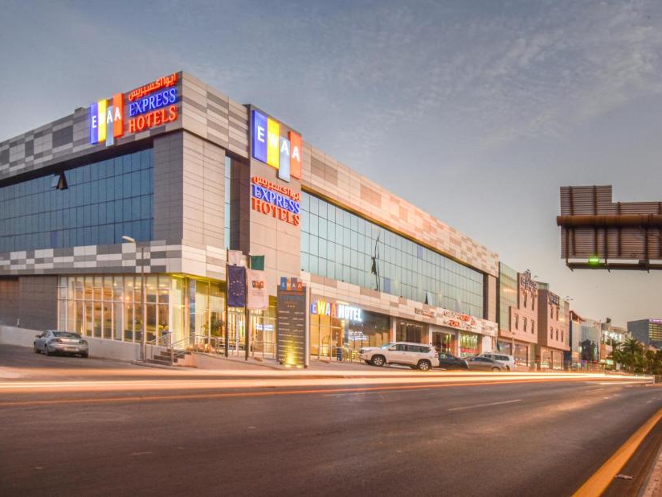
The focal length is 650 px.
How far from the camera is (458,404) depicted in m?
17.6

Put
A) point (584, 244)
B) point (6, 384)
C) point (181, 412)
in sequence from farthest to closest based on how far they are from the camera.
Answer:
point (584, 244) → point (6, 384) → point (181, 412)

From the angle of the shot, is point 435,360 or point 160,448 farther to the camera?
point 435,360

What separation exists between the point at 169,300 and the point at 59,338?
7.05m

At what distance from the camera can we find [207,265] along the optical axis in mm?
41495

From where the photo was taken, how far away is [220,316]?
4444cm

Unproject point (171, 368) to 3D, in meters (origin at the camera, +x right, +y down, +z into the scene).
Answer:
(-8.20, 6.18, 33.30)

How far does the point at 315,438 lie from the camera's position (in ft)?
32.2

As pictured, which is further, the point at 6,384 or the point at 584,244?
the point at 584,244

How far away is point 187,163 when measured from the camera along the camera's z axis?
4042 centimetres

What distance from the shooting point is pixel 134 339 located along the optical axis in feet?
141

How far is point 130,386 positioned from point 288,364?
19.3 metres

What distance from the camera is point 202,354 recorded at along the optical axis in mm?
38123

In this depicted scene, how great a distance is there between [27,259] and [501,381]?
35.9 m

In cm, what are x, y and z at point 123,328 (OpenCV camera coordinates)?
(-1408, 542, 4388)

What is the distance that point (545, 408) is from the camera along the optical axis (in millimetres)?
18288

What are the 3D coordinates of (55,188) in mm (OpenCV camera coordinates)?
(-20855, -4535, 49007)

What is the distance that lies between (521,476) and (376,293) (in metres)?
55.4

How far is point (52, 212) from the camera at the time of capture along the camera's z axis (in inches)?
1928

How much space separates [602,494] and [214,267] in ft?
120

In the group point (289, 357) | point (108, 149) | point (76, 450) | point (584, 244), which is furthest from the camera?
point (108, 149)

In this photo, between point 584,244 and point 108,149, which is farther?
point 108,149

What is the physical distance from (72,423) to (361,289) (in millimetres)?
50739
